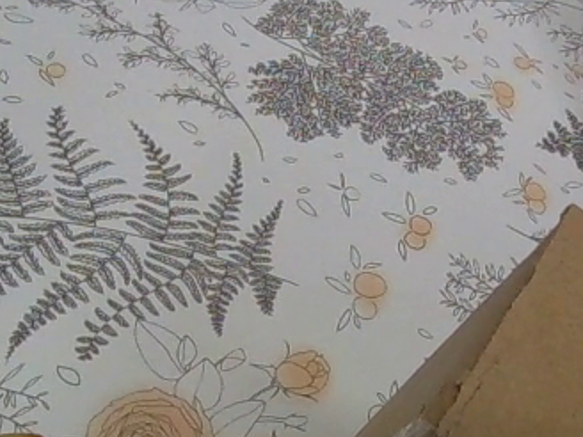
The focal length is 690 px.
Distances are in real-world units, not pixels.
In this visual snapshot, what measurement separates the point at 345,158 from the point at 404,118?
0.036m

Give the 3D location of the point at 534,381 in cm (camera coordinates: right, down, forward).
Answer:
(3.2, 2.2, 8.9)

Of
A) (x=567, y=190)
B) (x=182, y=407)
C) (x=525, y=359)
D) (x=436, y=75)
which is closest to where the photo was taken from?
(x=525, y=359)

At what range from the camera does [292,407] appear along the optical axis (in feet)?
0.770

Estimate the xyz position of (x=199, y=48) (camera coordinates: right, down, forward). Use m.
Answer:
(-0.038, -0.073, 0.304)

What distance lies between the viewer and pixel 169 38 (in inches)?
11.98

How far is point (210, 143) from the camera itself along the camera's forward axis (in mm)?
281

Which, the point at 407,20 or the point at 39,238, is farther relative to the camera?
the point at 407,20

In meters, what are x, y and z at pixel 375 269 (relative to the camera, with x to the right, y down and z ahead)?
(0.033, 0.019, 0.264)

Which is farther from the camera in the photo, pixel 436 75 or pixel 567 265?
pixel 436 75

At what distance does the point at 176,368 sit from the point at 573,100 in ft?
0.729

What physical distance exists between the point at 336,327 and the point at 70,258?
3.76 inches

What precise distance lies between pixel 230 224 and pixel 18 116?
3.54 inches

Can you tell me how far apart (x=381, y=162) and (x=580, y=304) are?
0.639ft

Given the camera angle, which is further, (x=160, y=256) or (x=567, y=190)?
(x=567, y=190)

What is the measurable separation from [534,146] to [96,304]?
19.6cm

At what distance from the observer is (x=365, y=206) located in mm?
277

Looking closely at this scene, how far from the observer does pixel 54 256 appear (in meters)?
0.250

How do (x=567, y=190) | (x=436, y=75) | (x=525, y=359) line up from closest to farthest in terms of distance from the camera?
(x=525, y=359), (x=567, y=190), (x=436, y=75)

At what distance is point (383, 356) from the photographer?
247mm

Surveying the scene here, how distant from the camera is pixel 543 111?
0.316m

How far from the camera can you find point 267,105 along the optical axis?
11.57 inches

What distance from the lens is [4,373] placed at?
229mm
